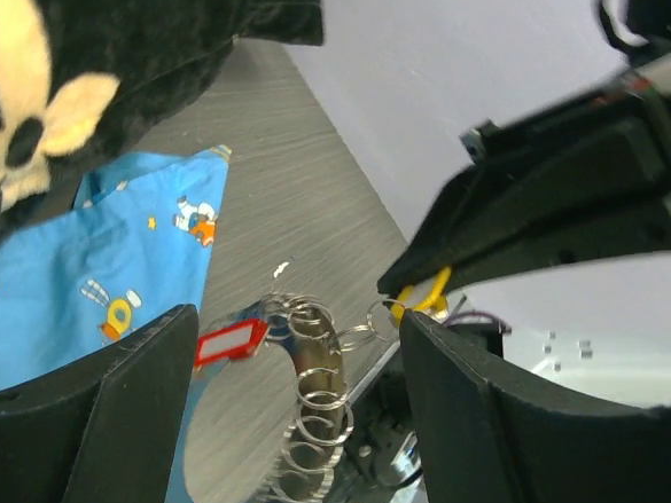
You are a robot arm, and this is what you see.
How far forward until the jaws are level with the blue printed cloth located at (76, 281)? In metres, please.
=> 0.113
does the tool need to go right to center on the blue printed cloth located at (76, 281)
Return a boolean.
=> false
